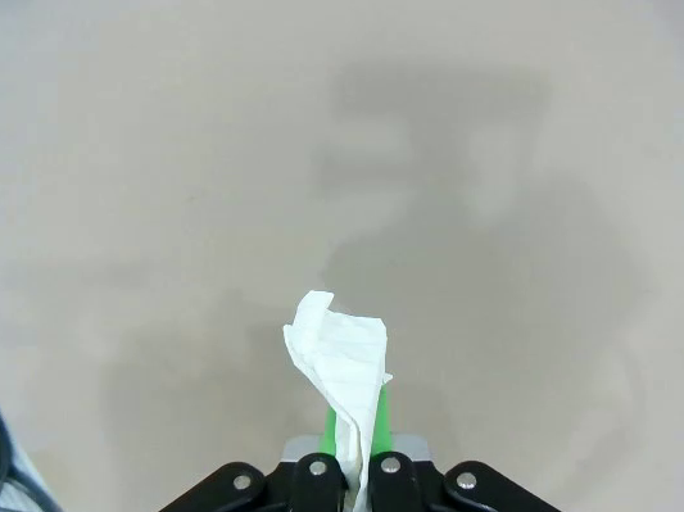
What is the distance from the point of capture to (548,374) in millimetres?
176

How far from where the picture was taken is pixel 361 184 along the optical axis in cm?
17.5

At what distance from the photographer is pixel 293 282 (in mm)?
187

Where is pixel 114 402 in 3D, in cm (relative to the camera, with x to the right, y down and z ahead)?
(-12.0, 7.5, 21.6)

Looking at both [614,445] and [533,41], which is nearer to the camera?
[533,41]

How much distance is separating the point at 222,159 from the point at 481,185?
0.102 m

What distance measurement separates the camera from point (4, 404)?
0.779 feet

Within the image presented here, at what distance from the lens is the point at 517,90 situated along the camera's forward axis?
6.22 inches

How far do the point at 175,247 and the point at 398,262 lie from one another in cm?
9.5

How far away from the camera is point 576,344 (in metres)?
0.171

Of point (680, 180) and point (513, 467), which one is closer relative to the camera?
point (680, 180)

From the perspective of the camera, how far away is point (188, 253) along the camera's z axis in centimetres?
19.3

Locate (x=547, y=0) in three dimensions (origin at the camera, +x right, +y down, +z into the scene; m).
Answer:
(0.077, -0.099, 0.149)

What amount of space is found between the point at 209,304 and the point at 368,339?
0.092 meters

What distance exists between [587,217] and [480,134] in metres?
0.052

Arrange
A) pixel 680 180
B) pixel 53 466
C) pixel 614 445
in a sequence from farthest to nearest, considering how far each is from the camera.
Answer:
pixel 53 466
pixel 614 445
pixel 680 180

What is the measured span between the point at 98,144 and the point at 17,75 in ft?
0.254

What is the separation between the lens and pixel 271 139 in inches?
6.99

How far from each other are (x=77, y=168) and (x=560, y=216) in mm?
213

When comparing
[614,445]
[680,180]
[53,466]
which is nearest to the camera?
[680,180]

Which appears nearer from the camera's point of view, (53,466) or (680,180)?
(680,180)

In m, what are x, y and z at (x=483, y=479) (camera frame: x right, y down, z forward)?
(0.030, 0.048, 0.089)

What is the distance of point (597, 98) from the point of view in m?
0.153
